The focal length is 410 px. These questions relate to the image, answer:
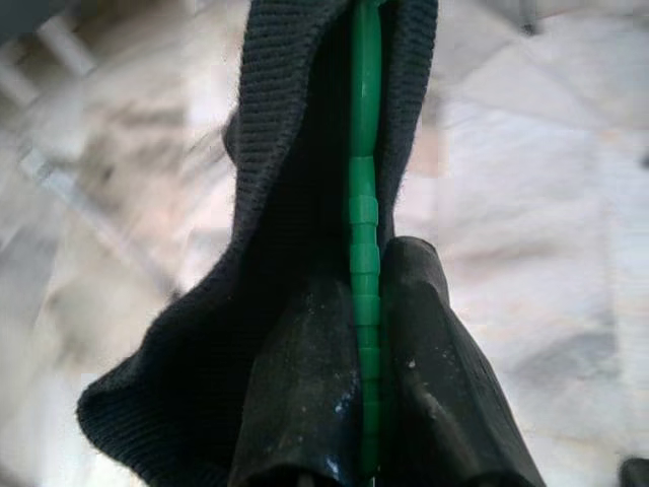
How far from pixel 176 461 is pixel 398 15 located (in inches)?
3.38

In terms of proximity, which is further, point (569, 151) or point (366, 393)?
point (569, 151)

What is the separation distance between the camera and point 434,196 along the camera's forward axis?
85.2 centimetres

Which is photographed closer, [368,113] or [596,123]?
[368,113]

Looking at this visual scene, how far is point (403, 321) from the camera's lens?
0.205ft

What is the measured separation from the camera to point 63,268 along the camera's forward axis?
3.005 ft

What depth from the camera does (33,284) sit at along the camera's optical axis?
911 mm

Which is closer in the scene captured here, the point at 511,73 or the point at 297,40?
the point at 297,40

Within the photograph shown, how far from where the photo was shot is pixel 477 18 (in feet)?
3.324

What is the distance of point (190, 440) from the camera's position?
0.249 ft

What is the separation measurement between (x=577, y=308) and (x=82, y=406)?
2.729 ft

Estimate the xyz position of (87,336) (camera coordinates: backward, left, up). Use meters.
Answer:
(-0.845, 0.495, -0.196)

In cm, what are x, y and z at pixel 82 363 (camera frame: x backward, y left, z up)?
(-82.7, 49.6, -24.8)

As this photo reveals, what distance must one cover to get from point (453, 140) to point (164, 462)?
918mm

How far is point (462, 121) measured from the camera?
0.906 m

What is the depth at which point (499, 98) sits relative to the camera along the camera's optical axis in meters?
0.915

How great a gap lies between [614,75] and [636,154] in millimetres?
198
